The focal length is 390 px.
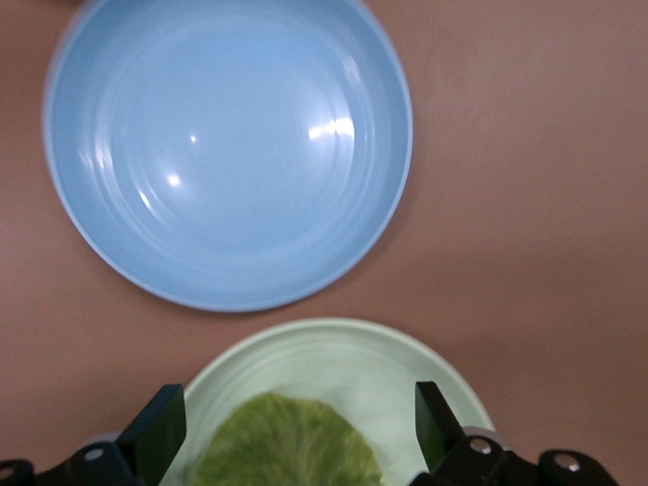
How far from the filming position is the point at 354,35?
0.217 metres

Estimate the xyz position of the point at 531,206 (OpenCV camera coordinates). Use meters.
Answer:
(0.128, -0.024, 0.244)

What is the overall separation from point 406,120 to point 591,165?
0.130 m

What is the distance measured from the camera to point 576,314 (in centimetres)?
24.5

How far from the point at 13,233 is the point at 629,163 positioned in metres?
0.377

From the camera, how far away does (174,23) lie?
22.1 centimetres

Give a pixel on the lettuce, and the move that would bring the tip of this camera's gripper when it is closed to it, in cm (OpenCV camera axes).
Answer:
[289, 444], offset (-1.0, 5.0, 5.0)

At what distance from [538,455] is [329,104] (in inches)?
9.82

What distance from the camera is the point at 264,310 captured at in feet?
0.759

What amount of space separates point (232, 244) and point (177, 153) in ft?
0.201

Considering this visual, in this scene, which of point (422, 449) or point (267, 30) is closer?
point (422, 449)

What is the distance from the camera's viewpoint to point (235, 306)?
207 mm

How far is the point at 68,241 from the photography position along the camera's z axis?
226 mm

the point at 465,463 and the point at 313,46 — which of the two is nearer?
the point at 465,463

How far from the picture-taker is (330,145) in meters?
0.228

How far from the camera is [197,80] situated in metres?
0.225

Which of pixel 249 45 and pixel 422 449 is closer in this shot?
pixel 422 449

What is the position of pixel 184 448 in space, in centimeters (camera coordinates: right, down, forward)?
(-7.8, 11.2, 21.4)
